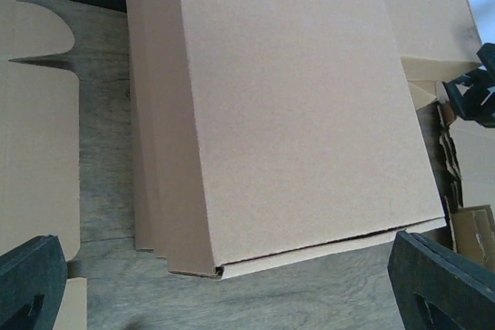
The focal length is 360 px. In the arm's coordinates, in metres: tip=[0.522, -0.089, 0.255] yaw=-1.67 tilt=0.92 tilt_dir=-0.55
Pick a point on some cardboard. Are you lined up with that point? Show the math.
Cardboard: pixel (287, 164)
Where the gripper would land if it went straight down: (84, 259)
Error right in the picture ≈ 0.067 m
Error up in the picture ≈ 0.047 m
Picture right, in the arm's axes = (cos(yaw), sin(yaw)) = (cos(-1.67), sin(-1.67)) = (-0.099, -0.995)
Picture up, in the arm's axes = (-sin(yaw), cos(yaw)) = (0.995, -0.099)
Move = error right · picture right + error up · picture up = 0.067 · (-0.099, -0.995) + 0.047 · (0.995, -0.099) = (0.040, -0.071) m
New position = tip + move = (0.522, -0.089) + (0.040, -0.071) = (0.562, -0.160) m
Distance to move = √(0.040² + (-0.071)²) = 0.081 m
Lined up (within 0.02 m)? 0.081 ≥ 0.02, so no
